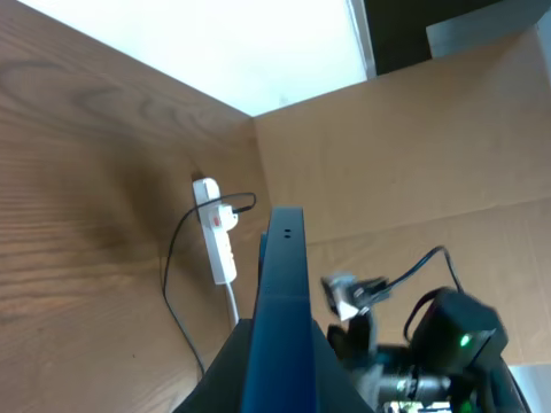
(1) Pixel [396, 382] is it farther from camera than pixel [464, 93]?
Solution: Nope.
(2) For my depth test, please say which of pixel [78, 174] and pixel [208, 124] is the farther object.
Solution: Pixel [208, 124].
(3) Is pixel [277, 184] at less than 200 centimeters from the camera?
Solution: Yep.
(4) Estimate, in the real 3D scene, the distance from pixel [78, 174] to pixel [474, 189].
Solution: 88.8 centimeters.
